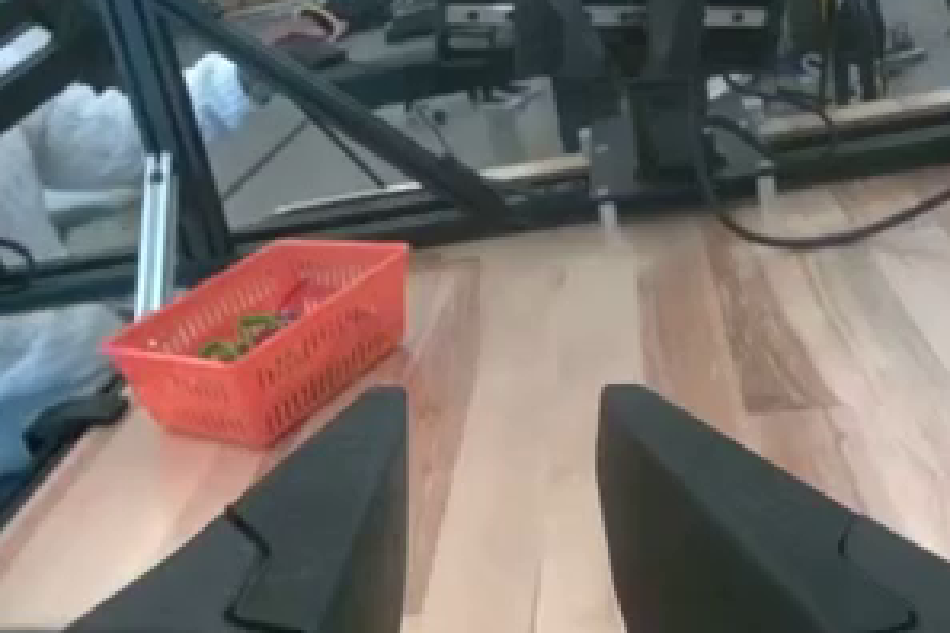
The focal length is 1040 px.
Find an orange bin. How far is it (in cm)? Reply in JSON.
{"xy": [235, 401], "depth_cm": 51.8}
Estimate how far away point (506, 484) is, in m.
0.453
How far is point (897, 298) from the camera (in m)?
0.527
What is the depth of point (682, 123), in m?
0.705
